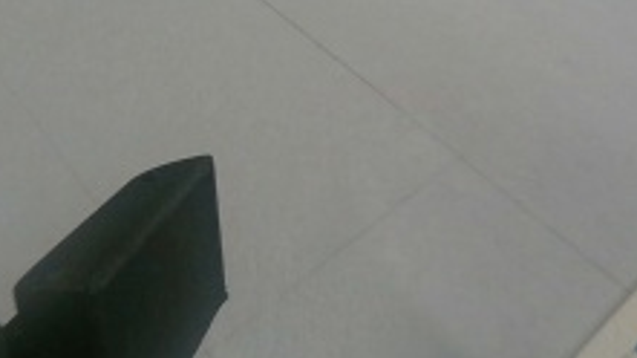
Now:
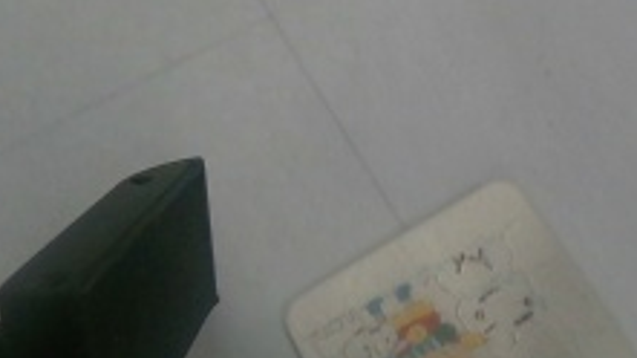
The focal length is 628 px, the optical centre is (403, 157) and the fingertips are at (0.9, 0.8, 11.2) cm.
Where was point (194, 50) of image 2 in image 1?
[411, 191]
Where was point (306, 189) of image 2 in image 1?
[542, 275]
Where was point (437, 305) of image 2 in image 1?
out of view
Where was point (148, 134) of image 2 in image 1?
[398, 259]
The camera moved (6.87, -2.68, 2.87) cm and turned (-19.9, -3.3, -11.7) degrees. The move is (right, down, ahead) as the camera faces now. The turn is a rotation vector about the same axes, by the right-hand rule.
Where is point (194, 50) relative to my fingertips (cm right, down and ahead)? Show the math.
In image 1: (411, 191)
Lens distortion: small
With the camera's turn undone = (411, 191) rotated by (19.9, 3.3, 11.7) degrees = (464, -26)
Parallax in x = 464 - 194 = 270 px
Pixels from centre = 464 - 403 = 61 px
Depth = (focal length * move right - pixels from centre * move ahead) / parallax = (628 * 6.87 - 61 * 2.87) / 270 = (4314.36 - 175.07) / 270 = 4139.29 / 270 = 15.3 cm
Right of the camera = (x - centre x) * depth / focal length = (194 - 403) * 15.3 / 628 = -5.1 cm
Down from the camera = (y - centre y) * depth / focal length = (50 - 157) * 15.3 / 628 = -2.6 cm
Offset = (right, down, depth) - fingertips = (-5.1, -2.6, 15.3) - (0.9, 0.8, 11.2) = (-6.0, -3.4, 4.1) cm
Between the fingers? no
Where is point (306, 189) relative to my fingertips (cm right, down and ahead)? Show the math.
In image 1: (542, 275)
Lens distortion: small
With the camera's turn undone = (542, 275) rotated by (19.9, 3.3, 11.7) degrees = (574, 86)
Parallax in x = 574 - 306 = 268 px
Pixels from centre = 574 - 403 = 171 px
Depth = (focal length * move right - pixels from centre * move ahead) / parallax = (628 * 6.87 - 171 * 2.87) / 268 = (4314.36 - 490.77) / 268 = 3823.59 / 268 = 14.3 cm
Right of the camera = (x - centre x) * depth / focal length = (306 - 403) * 14.3 / 628 = -2.2 cm
Down from the camera = (y - centre y) * depth / focal length = (189 - 157) * 14.3 / 628 = 0.7 cm
Offset = (right, down, depth) - fingertips = (-2.2, 0.7, 14.3) - (0.9, 0.8, 11.2) = (-3.1, -0.1, 3.1) cm
Between the fingers? no
